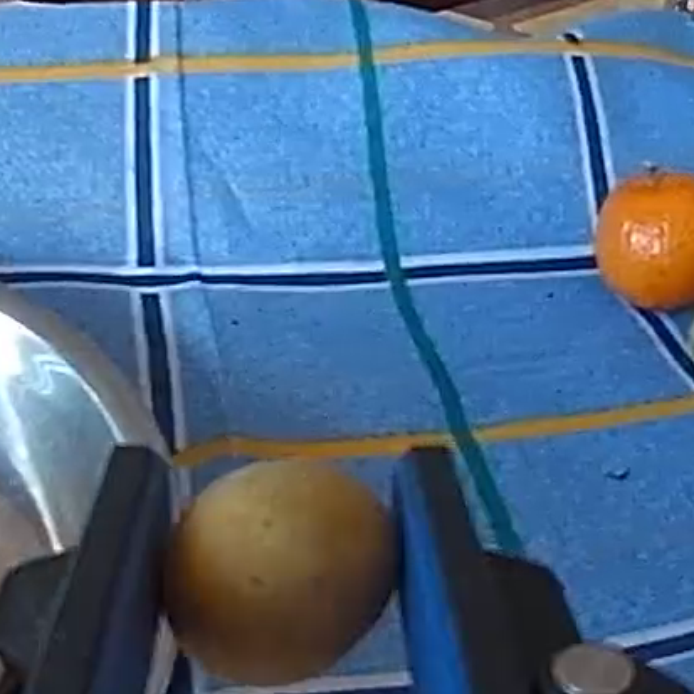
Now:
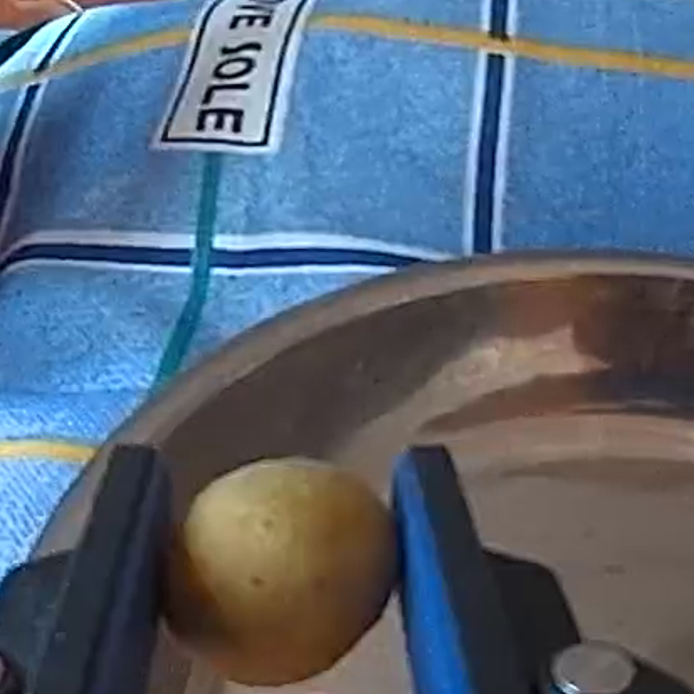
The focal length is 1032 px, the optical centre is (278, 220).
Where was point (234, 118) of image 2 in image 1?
out of view
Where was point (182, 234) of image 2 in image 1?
out of view
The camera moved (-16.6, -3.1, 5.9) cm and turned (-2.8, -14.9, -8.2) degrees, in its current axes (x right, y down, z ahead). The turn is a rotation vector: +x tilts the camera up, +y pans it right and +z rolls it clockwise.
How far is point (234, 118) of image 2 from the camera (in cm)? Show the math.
In image 1: out of view, so can't triangulate
Depth by eye ≈ 29.4 cm
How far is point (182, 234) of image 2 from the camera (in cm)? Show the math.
In image 1: out of view, so can't triangulate
Depth by eye ≈ 28.2 cm
